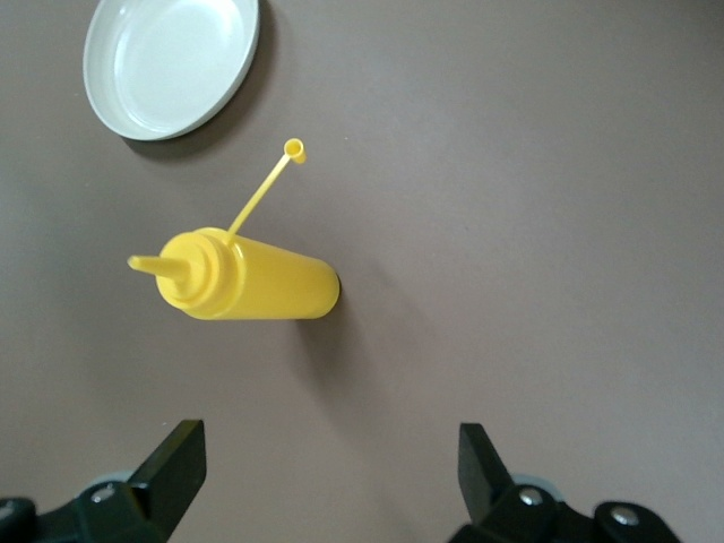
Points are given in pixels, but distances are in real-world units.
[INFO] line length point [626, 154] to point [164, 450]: 12.3 inches.
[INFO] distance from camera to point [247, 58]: 14.7 inches.
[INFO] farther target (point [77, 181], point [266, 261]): Point [77, 181].
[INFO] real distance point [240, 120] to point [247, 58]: 2.1 inches.
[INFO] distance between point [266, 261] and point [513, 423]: 7.7 inches.
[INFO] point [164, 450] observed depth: 5.0 inches.
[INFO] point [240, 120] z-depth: 15.6 inches.
